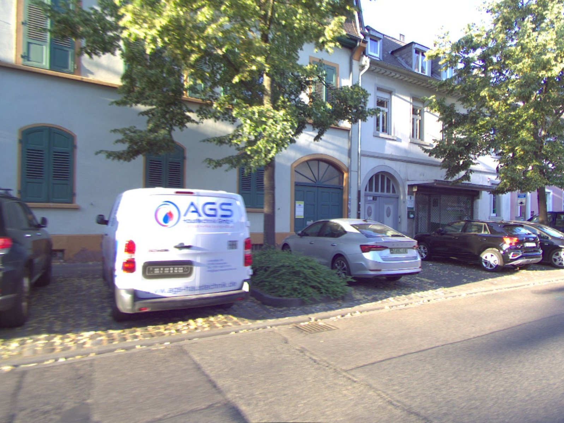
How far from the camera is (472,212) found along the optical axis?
19.7 m

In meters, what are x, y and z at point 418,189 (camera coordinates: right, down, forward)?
(7.23, -1.11, 18.23)

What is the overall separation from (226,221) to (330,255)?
3949 mm

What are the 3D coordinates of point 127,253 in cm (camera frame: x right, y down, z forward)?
(-193, 51, 439)

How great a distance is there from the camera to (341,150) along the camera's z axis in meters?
15.0

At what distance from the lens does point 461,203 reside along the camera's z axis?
786 inches

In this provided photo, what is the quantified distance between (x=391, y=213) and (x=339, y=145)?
458cm

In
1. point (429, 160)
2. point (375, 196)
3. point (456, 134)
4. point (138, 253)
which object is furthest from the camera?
point (429, 160)

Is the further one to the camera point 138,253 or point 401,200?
point 401,200

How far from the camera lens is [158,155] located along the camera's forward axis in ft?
37.3

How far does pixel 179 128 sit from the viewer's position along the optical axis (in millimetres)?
11767

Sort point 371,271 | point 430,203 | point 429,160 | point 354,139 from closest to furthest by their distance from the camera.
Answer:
1. point 371,271
2. point 354,139
3. point 429,160
4. point 430,203

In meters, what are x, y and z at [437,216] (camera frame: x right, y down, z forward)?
(8.29, 0.26, 18.23)

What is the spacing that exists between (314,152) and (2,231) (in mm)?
11454

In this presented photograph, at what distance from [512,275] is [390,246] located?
14.3 ft

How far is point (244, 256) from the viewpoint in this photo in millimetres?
5146

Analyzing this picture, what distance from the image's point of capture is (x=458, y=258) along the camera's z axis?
12.2 metres

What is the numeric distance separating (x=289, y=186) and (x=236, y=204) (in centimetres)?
880

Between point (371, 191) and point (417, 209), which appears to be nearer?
point (371, 191)

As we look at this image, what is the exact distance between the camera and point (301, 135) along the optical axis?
1407 centimetres

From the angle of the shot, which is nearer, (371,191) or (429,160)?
(371,191)

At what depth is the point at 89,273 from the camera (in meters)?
8.33

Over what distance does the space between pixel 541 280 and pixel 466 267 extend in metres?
1.94
